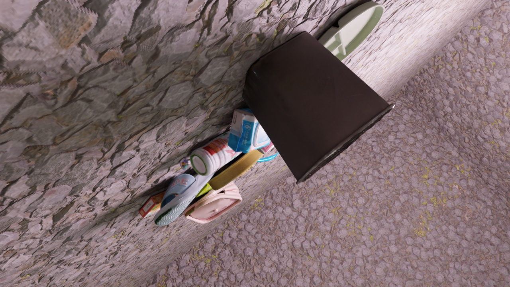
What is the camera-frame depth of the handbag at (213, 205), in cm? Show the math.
Edge pixels: (187, 219), (237, 187)
Real size across the view ≈ 21.1 cm
Apparent size = √((237 − 187)² + (219 − 187)²) = 59 px
Focal length ≈ 370 px
Depth = focal length × real size / apparent size = 370 × 21.1 / 59 = 132.3 cm
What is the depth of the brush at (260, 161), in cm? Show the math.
Edge pixels: (239, 175), (279, 154)
Real size across the view ≈ 17.4 cm
Apparent size = √((279 − 239)² + (175 − 154)²) = 45 px
Depth = focal length × real size / apparent size = 370 × 17.4 / 45 = 143.1 cm
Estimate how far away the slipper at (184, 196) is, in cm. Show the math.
Edge pixels: (198, 174), (156, 224)
Real size across the view ≈ 17.1 cm
Apparent size = √((198 − 156)² + (224 − 174)²) = 65 px
Depth = focal length × real size / apparent size = 370 × 17.1 / 65 = 97.3 cm
